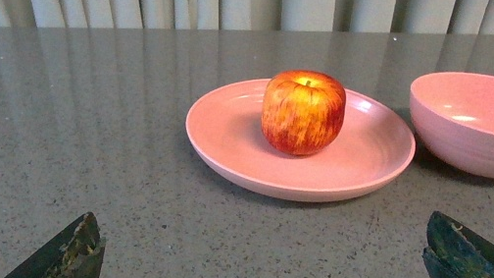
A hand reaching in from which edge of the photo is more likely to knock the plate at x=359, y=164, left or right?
right
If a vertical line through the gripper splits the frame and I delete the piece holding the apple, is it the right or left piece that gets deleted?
right
